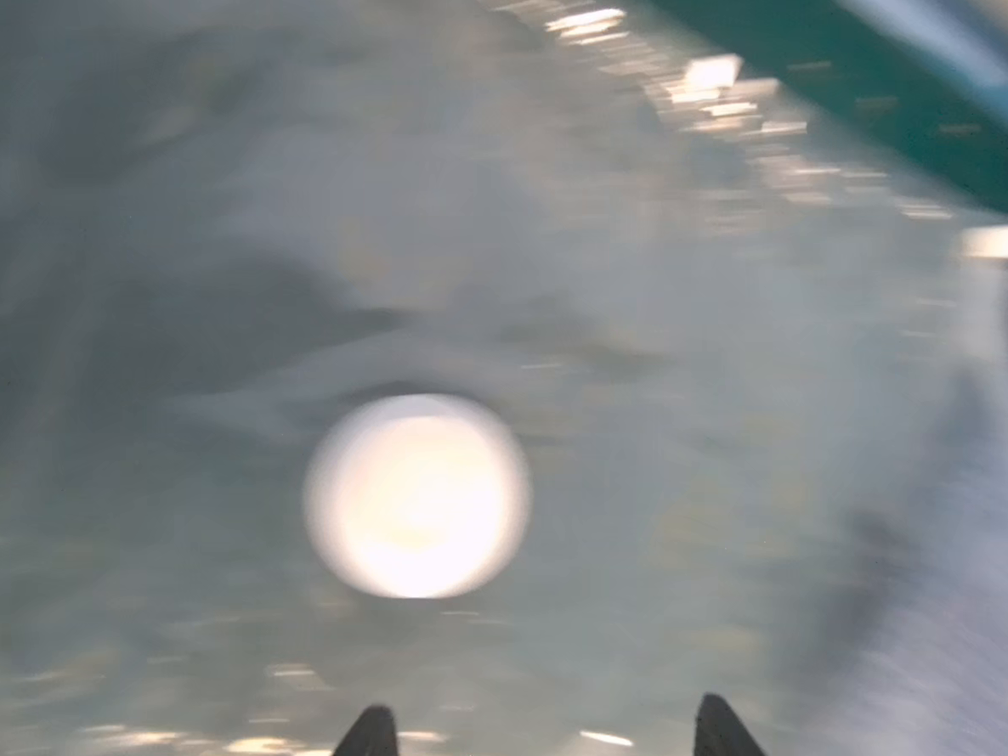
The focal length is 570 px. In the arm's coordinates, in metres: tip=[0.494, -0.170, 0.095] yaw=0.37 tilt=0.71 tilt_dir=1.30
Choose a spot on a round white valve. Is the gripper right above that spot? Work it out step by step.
Round white valve: pixel (417, 496)
Where the gripper would land: (433, 565)
Error right in the picture ~ -0.005 m
Error up in the picture ~ 0.018 m
Picture right, in the arm's axes = (cos(yaw), sin(yaw)) = (cos(0.37), sin(0.37)) = (0.932, 0.362)
Picture up, in the arm's axes = (-sin(yaw), cos(yaw)) = (-0.362, 0.932)
Move = error right * picture right + error up * picture up = -0.005 * (0.932, 0.362) + 0.018 * (-0.362, 0.932) = (-0.011, 0.015) m
Goal = tip + move = (0.494, -0.170) + (-0.011, 0.015) = (0.483, -0.155) m
Distance to move = sqrt((-0.011)**2 + 0.015**2) = 0.019 m
Lined up (within 0.02 m)? 0.019 < 0.02, so yes
